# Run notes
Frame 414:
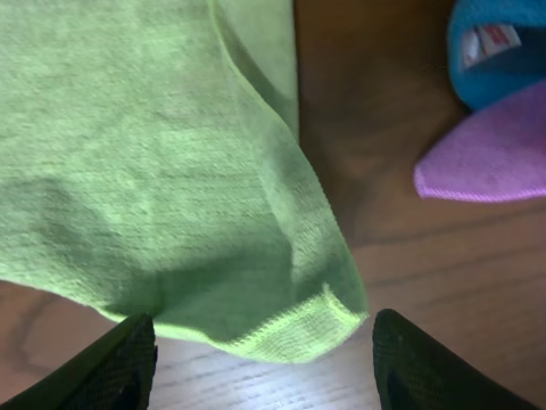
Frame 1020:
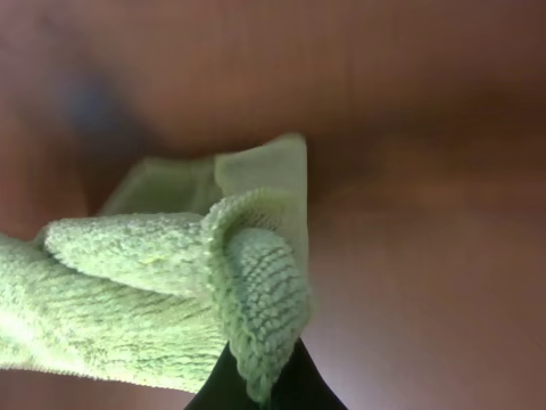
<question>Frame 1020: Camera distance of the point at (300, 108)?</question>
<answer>~270 millimetres</answer>
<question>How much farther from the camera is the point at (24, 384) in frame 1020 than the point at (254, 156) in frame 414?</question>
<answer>109 millimetres</answer>
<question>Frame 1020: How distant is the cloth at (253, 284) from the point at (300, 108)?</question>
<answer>~201 millimetres</answer>
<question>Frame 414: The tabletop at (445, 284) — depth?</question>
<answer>~216 millimetres</answer>
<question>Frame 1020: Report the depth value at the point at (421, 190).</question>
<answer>~232 millimetres</answer>
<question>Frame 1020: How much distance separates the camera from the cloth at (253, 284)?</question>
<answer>~92 millimetres</answer>
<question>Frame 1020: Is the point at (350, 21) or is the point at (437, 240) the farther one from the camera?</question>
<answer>the point at (350, 21)</answer>
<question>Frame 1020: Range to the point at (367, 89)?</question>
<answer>~255 millimetres</answer>
